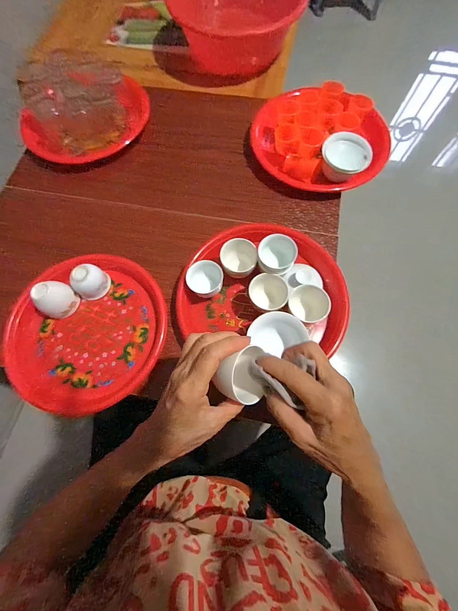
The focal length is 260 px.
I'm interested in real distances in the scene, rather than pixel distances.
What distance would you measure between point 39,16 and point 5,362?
36.36 inches

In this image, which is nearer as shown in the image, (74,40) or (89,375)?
(89,375)

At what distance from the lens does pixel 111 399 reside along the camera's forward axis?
0.361 meters

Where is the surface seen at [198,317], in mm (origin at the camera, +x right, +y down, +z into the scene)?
(-48, 19, 403)

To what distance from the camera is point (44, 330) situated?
408mm

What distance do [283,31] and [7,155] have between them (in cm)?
76.6

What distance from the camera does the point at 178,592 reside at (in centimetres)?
21.4

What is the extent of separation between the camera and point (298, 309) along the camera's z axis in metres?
0.404

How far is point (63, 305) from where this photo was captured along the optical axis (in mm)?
396

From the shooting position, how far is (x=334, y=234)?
0.449 metres

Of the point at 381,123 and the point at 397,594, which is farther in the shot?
the point at 381,123

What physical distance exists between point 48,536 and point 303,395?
0.270m

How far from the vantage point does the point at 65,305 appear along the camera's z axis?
15.68 inches

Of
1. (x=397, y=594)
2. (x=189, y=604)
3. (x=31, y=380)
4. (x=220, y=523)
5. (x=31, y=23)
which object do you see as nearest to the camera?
(x=189, y=604)

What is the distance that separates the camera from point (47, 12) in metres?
0.695

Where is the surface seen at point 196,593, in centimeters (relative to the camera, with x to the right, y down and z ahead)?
(-2.8, 24.5, 21.8)

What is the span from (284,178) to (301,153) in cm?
4.7

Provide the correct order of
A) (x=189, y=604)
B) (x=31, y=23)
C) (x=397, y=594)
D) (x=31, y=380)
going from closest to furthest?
(x=189, y=604)
(x=397, y=594)
(x=31, y=380)
(x=31, y=23)

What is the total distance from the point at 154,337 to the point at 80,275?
14.5cm

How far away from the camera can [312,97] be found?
46.3 cm

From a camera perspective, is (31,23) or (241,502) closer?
(241,502)

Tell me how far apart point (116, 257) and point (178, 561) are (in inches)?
15.60

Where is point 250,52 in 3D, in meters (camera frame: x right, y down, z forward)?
(0.054, -0.628, 0.635)
